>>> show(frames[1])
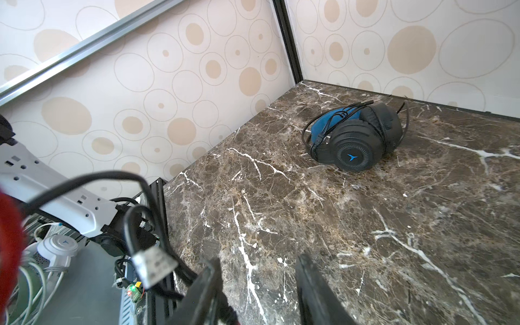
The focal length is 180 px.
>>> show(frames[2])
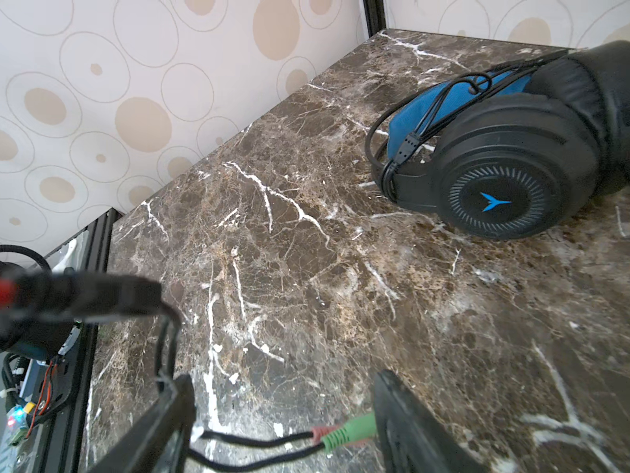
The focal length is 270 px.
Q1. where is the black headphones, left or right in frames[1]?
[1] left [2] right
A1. 2

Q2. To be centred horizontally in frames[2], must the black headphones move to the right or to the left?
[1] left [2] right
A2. 1

